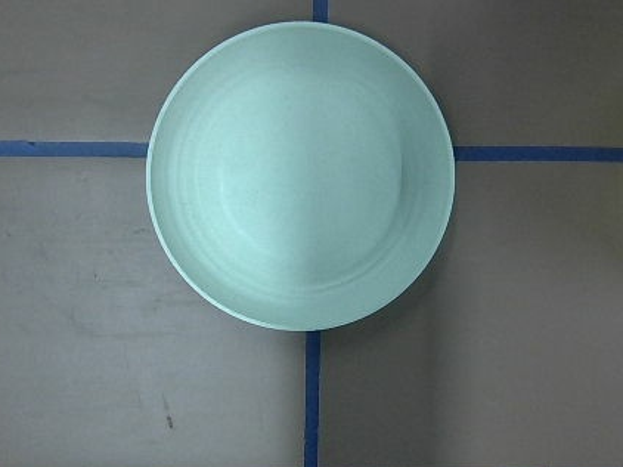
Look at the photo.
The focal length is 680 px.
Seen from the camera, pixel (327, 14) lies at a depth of 45.1 cm.
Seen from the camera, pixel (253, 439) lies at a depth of 49.7 cm.
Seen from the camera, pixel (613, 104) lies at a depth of 47.0 cm.
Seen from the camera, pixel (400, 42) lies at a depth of 45.6 cm.
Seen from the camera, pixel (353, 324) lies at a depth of 48.6 cm.
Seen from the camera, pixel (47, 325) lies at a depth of 47.5 cm.
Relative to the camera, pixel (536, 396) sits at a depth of 50.2 cm.
